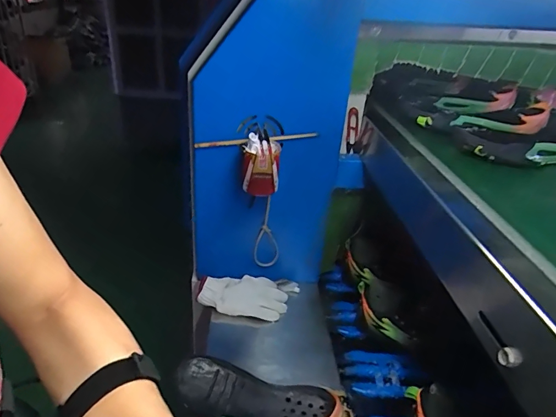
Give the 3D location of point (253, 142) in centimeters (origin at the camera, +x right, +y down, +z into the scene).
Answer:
(-4.4, -11.6, 71.4)

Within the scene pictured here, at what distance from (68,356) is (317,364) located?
1.780 feet

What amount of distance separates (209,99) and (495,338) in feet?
2.69

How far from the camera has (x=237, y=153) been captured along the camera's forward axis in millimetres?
766

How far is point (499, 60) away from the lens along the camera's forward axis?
2.496 ft

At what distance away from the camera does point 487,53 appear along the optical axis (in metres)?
0.76

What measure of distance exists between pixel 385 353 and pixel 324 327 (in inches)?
5.16

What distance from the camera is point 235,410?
62.6 centimetres

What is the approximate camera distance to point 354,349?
2.736 ft

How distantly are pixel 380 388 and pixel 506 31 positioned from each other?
2.174 ft

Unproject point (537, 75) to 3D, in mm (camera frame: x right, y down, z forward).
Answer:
(459, -238, 760)

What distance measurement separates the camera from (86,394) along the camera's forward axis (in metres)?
0.30

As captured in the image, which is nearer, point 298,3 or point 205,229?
point 298,3

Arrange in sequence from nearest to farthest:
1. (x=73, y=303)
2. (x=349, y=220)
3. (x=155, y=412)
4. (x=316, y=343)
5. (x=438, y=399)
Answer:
(x=155, y=412) < (x=73, y=303) < (x=438, y=399) < (x=316, y=343) < (x=349, y=220)

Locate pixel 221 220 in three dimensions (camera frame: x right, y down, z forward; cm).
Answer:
(-12.3, 2.7, 86.7)

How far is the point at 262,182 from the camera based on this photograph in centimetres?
72.8

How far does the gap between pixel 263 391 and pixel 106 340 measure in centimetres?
38.6

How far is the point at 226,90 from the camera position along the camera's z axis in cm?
97.3

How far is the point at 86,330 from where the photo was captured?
326 mm

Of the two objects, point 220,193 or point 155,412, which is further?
point 220,193

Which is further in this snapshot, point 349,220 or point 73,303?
point 349,220

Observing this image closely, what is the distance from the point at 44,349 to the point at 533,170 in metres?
0.67

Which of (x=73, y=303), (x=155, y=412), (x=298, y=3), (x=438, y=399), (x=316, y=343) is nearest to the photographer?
(x=155, y=412)
